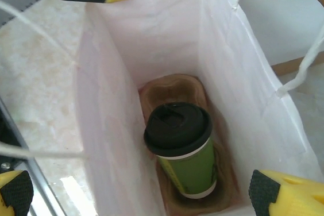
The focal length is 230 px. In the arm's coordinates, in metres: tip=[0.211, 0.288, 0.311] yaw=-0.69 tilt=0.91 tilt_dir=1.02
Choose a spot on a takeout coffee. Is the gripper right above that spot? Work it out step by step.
Takeout coffee: pixel (181, 149)
Going straight down, the gripper lands at: (173, 198)
Gap right in the picture: about 0.018 m
Gap up in the picture: about 0.049 m
Picture right, in the arm's axes = (cos(yaw), sin(yaw)) = (cos(-0.69), sin(-0.69)) = (0.771, -0.637)
Picture up, in the arm's axes = (-sin(yaw), cos(yaw)) = (0.637, 0.771)
Move = gap right * picture right + gap up * picture up = 0.018 * (0.771, -0.637) + 0.049 * (0.637, 0.771) = (0.045, 0.026) m
New position = tip + move = (0.211, 0.288) + (0.045, 0.026) = (0.256, 0.314) m
Distance to move = sqrt(0.045^2 + 0.026^2) = 0.052 m
Lined up (within 0.02 m)? 0.052 >= 0.02, so no
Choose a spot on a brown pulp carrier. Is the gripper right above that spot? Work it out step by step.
Brown pulp carrier: pixel (177, 85)
Going straight down, the gripper lands at: (173, 198)
Gap right in the picture: about 0.020 m
Gap up in the picture: about 0.175 m
Picture right, in the arm's axes = (cos(yaw), sin(yaw)) = (cos(-0.69), sin(-0.69)) = (0.771, -0.637)
Picture up, in the arm's axes = (-sin(yaw), cos(yaw)) = (0.637, 0.771)
Move = gap right * picture right + gap up * picture up = 0.020 * (0.771, -0.637) + 0.175 * (0.637, 0.771) = (0.127, 0.122) m
New position = tip + move = (0.211, 0.288) + (0.127, 0.122) = (0.338, 0.410) m
Distance to move = sqrt(0.127^2 + 0.122^2) = 0.176 m
Lined up (within 0.02 m)? 0.176 >= 0.02, so no
